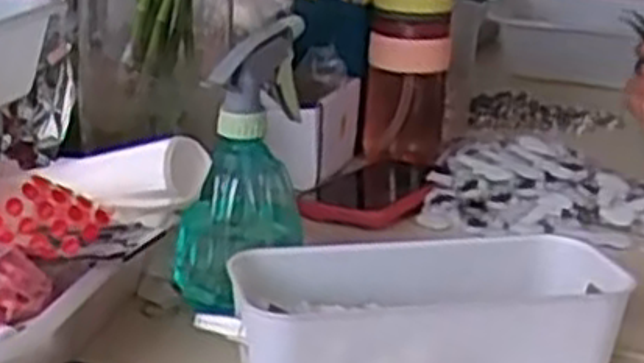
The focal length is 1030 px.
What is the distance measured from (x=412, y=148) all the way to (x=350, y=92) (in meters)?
0.09

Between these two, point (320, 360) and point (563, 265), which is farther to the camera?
point (563, 265)

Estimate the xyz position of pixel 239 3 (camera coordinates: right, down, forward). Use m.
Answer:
(-0.081, -0.175, 1.003)

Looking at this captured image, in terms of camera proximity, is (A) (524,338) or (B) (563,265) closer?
(A) (524,338)

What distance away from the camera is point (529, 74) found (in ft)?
4.55

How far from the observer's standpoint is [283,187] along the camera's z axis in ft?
2.21

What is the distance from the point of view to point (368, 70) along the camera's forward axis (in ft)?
3.17

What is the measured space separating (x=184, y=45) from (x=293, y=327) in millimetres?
338

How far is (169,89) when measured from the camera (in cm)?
76.8

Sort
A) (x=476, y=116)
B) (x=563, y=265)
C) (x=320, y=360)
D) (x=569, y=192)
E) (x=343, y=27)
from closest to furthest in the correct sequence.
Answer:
(x=320, y=360) → (x=563, y=265) → (x=569, y=192) → (x=343, y=27) → (x=476, y=116)

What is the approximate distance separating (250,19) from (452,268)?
1.480 feet

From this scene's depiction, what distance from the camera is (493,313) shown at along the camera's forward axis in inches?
21.95

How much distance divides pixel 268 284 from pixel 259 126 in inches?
4.14

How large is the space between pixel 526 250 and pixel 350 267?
0.346 feet

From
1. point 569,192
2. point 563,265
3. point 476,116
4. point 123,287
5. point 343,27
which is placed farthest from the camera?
point 476,116

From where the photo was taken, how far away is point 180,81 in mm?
819

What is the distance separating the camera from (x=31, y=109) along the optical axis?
0.80 m

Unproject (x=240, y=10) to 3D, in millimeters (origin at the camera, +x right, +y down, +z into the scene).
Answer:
(-80, -168, 1000)

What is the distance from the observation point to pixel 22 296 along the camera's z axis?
53.6cm

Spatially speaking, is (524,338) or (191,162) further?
(191,162)

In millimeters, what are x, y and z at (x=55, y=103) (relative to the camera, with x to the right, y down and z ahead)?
(-215, -63, 814)

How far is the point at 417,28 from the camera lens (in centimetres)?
94.6

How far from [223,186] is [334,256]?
91 millimetres
